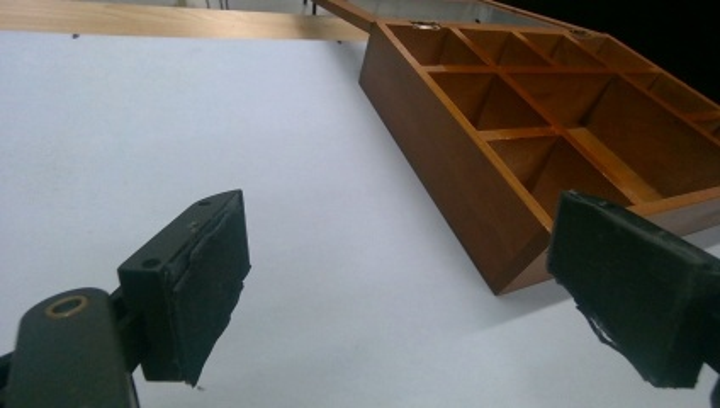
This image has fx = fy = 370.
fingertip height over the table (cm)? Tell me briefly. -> The tips are 7.2 centimeters up.
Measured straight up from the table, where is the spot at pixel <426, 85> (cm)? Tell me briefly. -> It's 5.0 centimeters up.
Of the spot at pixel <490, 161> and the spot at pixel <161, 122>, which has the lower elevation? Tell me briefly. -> It's the spot at pixel <161, 122>.
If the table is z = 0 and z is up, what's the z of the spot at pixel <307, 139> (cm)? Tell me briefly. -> Its height is 0.0 centimeters.
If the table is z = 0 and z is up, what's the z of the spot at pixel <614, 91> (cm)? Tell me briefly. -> Its height is 3.8 centimeters.
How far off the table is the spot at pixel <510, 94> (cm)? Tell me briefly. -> It's 4.7 centimeters up.
